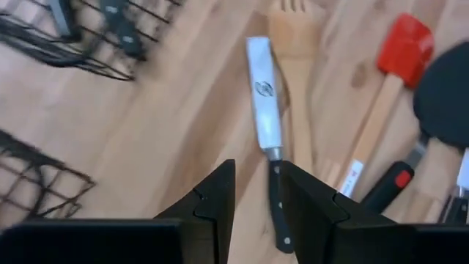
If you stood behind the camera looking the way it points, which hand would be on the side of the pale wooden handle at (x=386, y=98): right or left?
right
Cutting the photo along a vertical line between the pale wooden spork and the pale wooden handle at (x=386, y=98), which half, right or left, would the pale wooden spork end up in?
left
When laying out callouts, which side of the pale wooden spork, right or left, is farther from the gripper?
right
